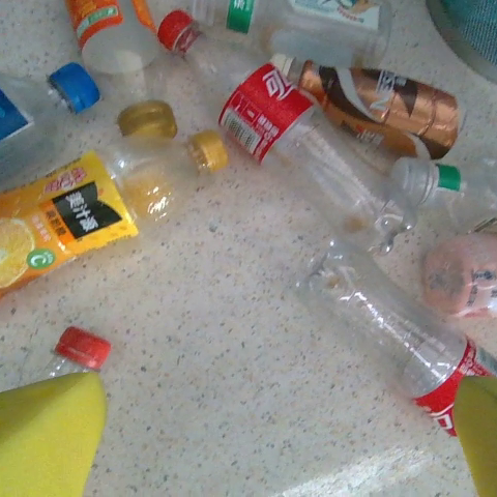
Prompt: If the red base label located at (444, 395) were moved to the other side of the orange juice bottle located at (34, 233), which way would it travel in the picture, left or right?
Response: left

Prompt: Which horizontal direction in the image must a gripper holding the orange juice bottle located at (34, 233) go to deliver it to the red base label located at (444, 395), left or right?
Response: right

